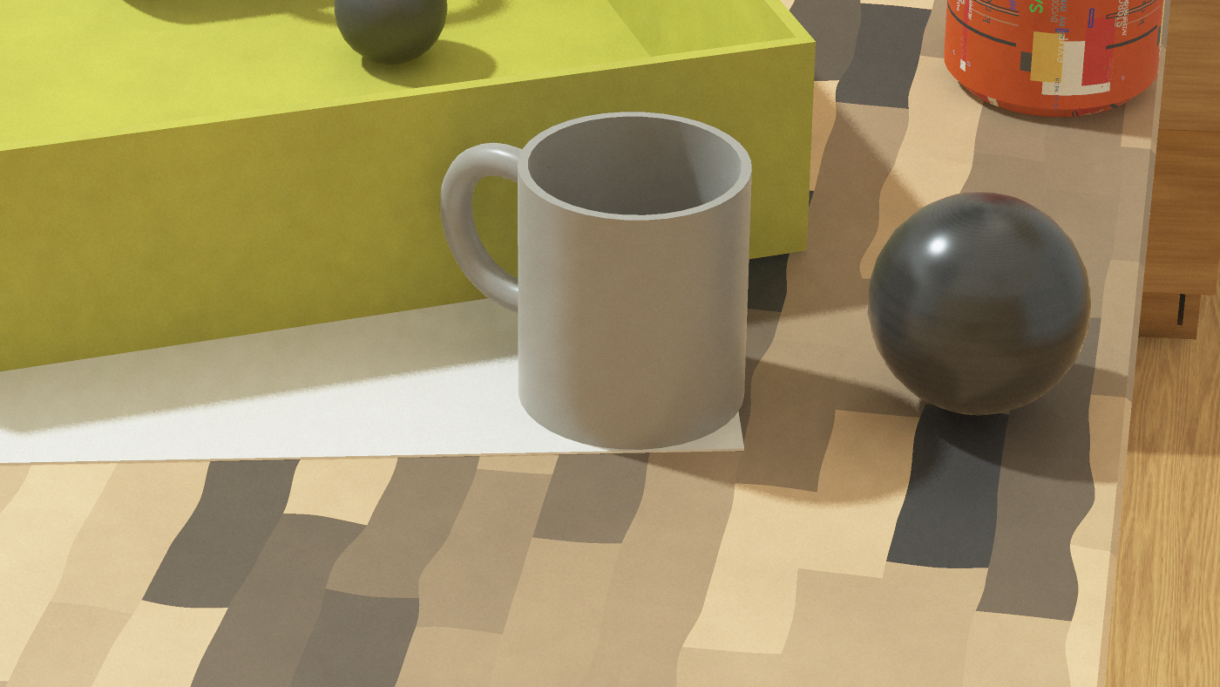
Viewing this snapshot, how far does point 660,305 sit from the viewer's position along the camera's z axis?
1.071 meters

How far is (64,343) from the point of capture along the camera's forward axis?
1.133 m

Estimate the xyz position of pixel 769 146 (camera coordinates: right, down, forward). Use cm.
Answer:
(5.1, -6.3, 117.8)

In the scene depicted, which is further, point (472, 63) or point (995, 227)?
point (472, 63)

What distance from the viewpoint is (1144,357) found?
103.60 inches

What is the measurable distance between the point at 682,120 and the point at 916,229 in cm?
7.9

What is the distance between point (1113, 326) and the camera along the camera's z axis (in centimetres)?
116.3

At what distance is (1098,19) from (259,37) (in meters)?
0.300

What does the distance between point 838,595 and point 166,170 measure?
0.810 feet

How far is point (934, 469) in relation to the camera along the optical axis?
1.089m

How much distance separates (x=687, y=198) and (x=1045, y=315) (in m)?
0.118

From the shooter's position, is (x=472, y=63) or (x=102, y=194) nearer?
(x=102, y=194)

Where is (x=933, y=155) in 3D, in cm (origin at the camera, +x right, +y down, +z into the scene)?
(11.1, -6.4, 126.3)

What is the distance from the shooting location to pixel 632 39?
4.367 ft

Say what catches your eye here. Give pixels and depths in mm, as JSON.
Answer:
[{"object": "ball", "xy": [979, 303], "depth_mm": 1074}]

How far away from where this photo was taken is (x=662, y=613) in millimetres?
1023

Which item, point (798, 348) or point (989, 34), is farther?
point (989, 34)

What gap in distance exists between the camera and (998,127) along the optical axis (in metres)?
1.282
